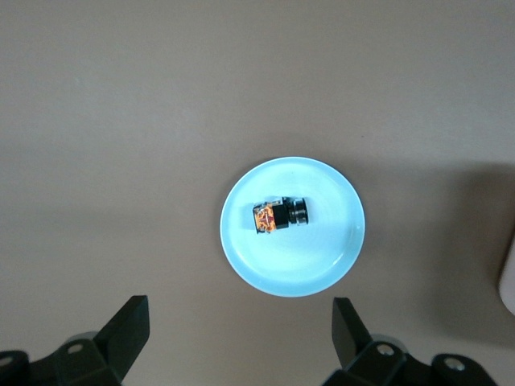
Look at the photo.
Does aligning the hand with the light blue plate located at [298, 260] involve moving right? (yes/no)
yes
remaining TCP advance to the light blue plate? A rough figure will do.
258mm
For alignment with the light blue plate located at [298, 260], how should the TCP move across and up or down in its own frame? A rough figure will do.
62mm to the right and 48mm down
